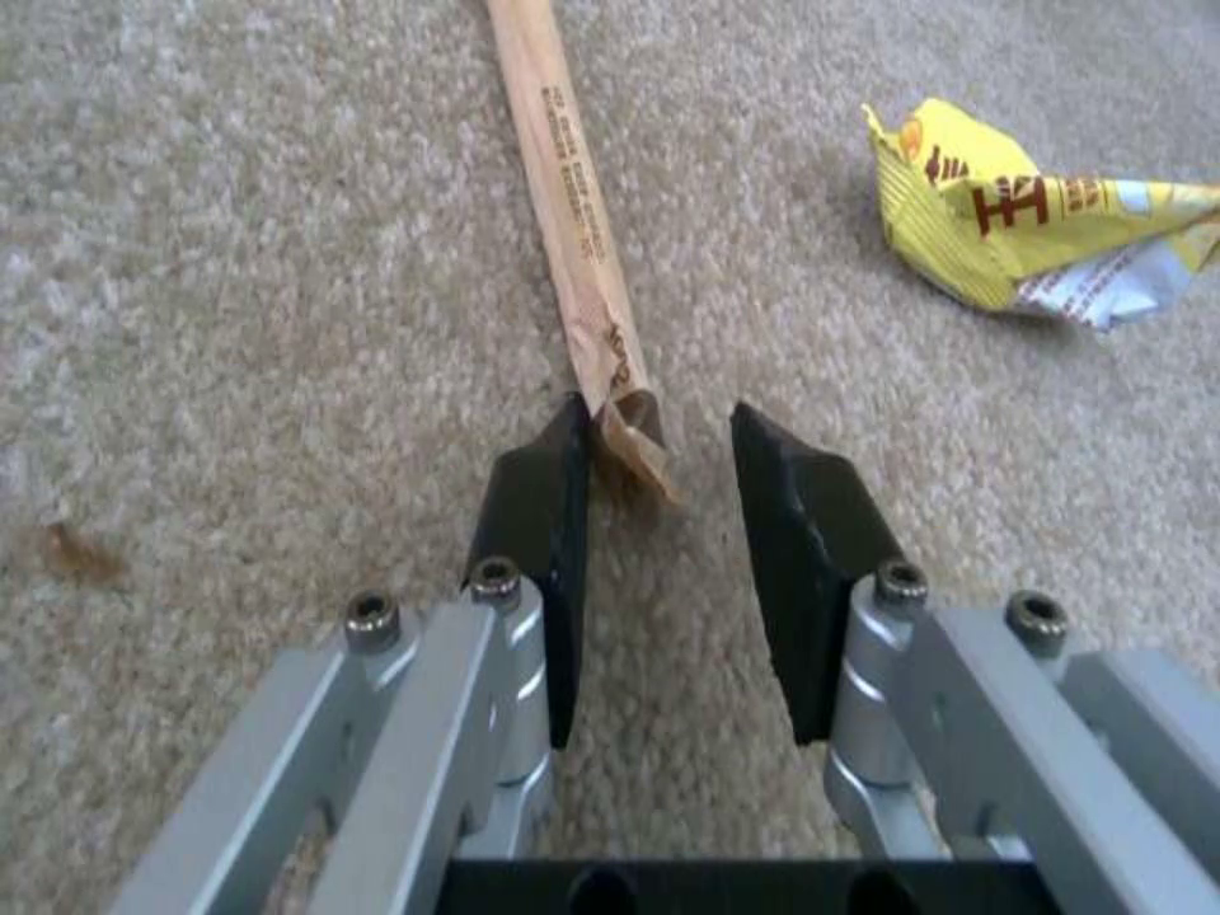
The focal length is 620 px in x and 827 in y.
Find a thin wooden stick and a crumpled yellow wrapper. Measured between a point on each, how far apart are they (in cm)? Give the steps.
Thin wooden stick: at (571, 229), depth ≈ 14.2 cm
Crumpled yellow wrapper: at (1017, 215), depth ≈ 17.7 cm
Gap across the image ≈ 12.9 cm
Depth gap = 17.7 − 14.2 = 3.5 cm
Total distance = √(gap across the image² + depth gap²) = √(12.9² + 3.5²) = 13.4 cm
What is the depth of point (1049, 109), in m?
0.296
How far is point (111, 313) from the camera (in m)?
0.110
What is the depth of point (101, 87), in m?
0.129
